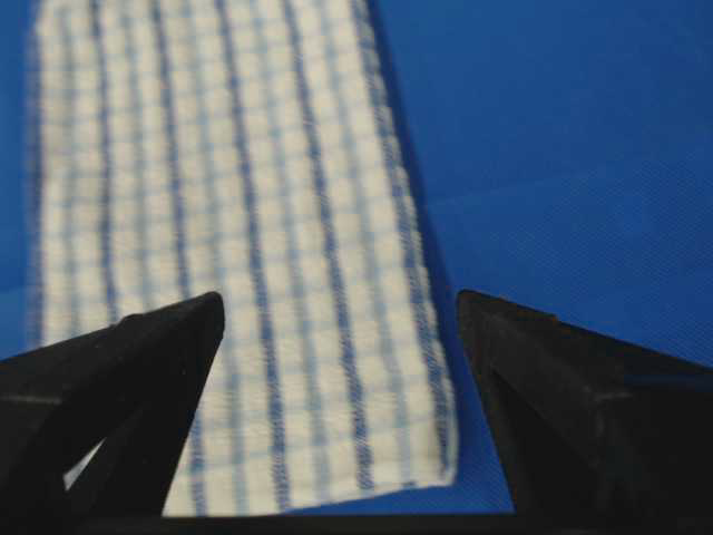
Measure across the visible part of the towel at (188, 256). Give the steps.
True size ~ 14.1 cm
Edge pixels: (33, 258), (421, 255)
Apparent size = sqrt((421 - 33)**2 + (258 - 255)**2) = 388 px
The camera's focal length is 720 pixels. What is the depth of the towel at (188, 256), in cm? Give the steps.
Distance = focal length * true size / apparent size = 720 * 14.1 / 388 = 26.2 cm
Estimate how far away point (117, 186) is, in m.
0.27
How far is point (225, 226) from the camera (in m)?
0.26
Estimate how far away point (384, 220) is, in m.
0.25
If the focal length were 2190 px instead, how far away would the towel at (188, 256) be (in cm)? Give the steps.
Distance = focal length * true size / apparent size = 2190 * 14.1 / 388 = 79.6 cm
